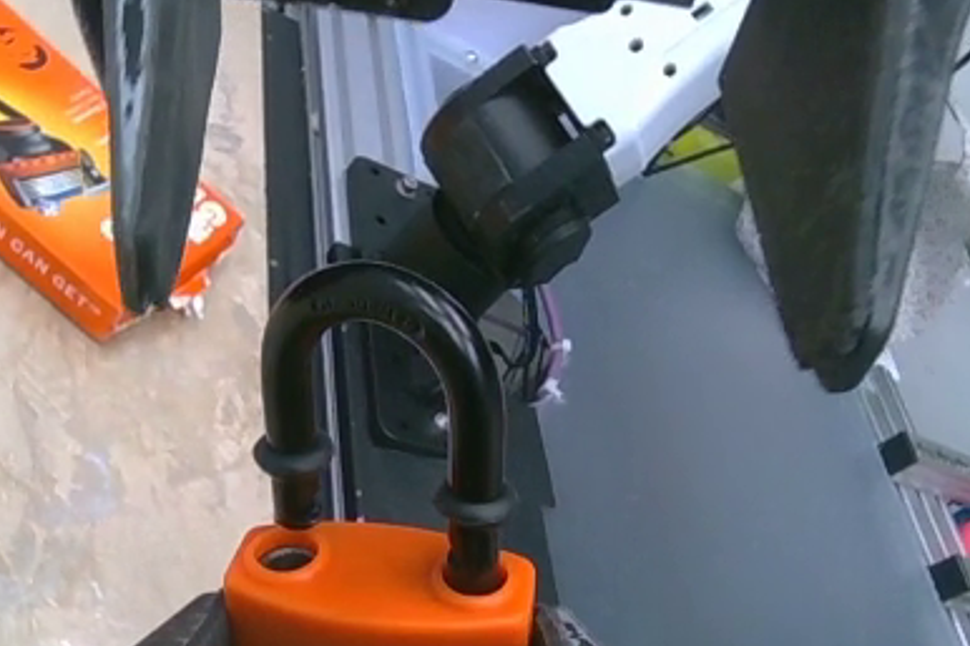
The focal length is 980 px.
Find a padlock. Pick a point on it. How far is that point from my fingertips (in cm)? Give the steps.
Where the fingertips would meet: at (383, 622), depth ≈ 14.8 cm
Padlock: at (380, 634), depth ≈ 12.8 cm
Ahead = object depth − fingertip depth = 12.8 − 14.8 = -2.0 cm
Right of the fingertips ≈ 0.1 cm
Down from the fingertips ≈ -0.2 cm
Total distance = √(ahead² + right² + down²) = √((-2.0)² + 0.1² + (-0.2)²) = 2.0 cm
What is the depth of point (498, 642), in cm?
12.8
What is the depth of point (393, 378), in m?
0.496
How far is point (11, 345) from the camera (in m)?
0.393
